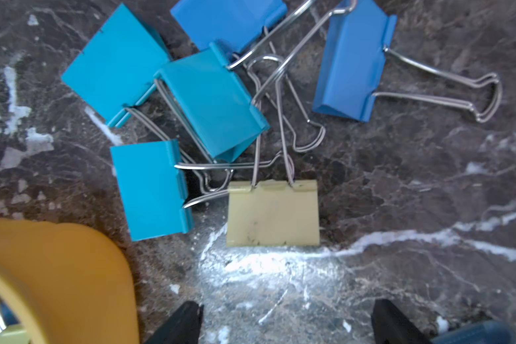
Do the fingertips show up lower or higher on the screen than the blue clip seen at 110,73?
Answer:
The fingertips are lower in the picture.
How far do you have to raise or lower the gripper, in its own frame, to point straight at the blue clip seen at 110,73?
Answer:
In the gripper frame, the vertical correction needed to align with the blue clip seen at 110,73 is 0.086m up.
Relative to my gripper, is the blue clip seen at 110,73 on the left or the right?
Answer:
In this image, the blue clip seen at 110,73 sits on the gripper's left.
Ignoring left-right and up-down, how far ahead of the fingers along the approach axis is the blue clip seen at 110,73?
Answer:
The forward offset of the blue clip seen at 110,73 from the gripper's fingertips along the gripper's axis is 0.068m.
